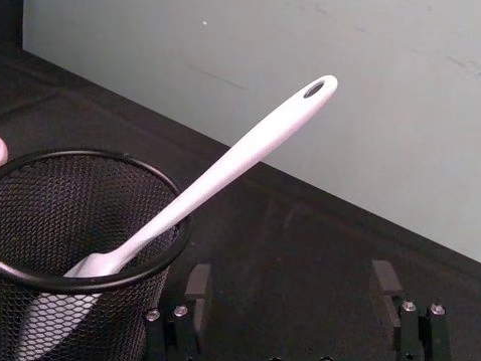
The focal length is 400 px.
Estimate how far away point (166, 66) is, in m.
0.79
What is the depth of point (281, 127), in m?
0.17
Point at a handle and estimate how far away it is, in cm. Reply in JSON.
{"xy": [272, 131], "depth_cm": 16.8}
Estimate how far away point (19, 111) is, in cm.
38.2
